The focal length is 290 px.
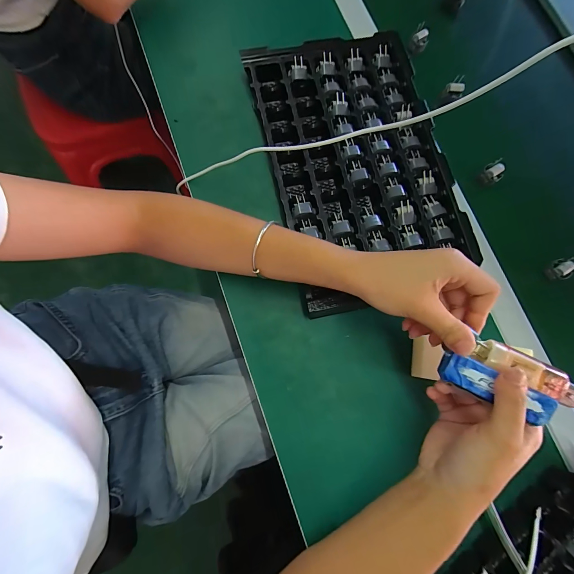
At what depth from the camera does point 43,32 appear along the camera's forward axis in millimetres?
494

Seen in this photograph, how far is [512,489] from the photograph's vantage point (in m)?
0.33

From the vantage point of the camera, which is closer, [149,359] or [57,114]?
[149,359]

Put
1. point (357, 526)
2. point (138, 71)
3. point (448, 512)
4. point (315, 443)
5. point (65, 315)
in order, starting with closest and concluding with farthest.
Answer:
point (448, 512), point (357, 526), point (315, 443), point (65, 315), point (138, 71)

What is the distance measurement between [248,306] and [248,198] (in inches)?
5.52

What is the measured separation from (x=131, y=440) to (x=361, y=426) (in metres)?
0.29

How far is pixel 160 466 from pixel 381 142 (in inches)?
20.00

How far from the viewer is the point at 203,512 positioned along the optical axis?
87.6 centimetres

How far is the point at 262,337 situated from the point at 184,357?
0.18 m

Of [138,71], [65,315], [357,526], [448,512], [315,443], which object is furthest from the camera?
[138,71]

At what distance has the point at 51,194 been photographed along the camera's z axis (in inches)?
9.72

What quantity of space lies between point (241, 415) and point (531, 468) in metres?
0.34

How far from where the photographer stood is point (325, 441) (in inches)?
12.30

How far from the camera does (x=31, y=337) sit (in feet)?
0.79

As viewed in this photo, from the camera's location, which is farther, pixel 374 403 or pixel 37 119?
pixel 37 119

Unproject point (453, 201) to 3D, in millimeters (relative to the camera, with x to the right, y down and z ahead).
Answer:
(200, -103, 355)

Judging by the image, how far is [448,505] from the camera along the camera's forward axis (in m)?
0.23

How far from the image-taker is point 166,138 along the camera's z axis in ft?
2.32

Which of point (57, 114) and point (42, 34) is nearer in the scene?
point (42, 34)

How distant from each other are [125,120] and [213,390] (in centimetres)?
61.4

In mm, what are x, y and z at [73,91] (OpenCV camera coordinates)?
(-425, -388, 580)

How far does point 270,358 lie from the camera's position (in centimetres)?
33.4

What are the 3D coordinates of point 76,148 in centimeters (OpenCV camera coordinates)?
(-49.8, -32.7, 68.9)
